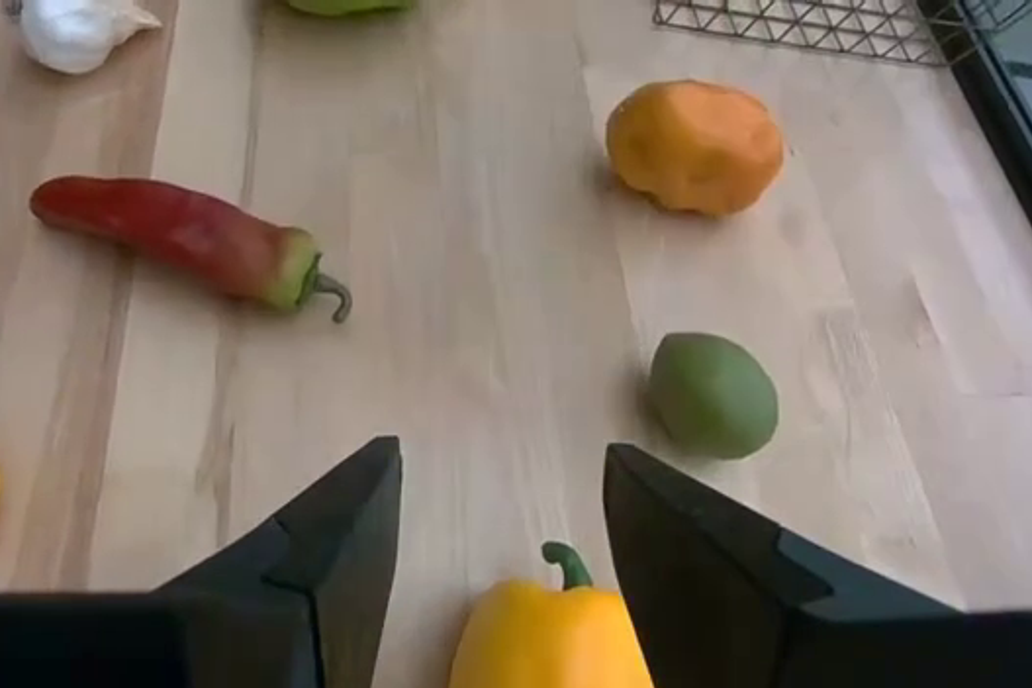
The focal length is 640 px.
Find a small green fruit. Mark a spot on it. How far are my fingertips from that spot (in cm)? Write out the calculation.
Where the fingertips would meet: pixel (514, 465), depth ≈ 10.9 cm
Small green fruit: pixel (709, 385), depth ≈ 26.6 cm
Forward = object depth − fingertip depth = 26.6 − 10.9 = 15.7 cm
Right of the fingertips ≈ 9.7 cm
Down from the fingertips ≈ -0.7 cm
Straight-line distance = √(forward² + right² + down²) = √(15.7² + 9.7² + (-0.7)²) = 18.5 cm
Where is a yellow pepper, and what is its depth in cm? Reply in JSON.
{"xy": [549, 653], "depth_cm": 18.3}
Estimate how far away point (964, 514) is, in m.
0.31
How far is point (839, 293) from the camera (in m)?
0.35
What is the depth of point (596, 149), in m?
0.36
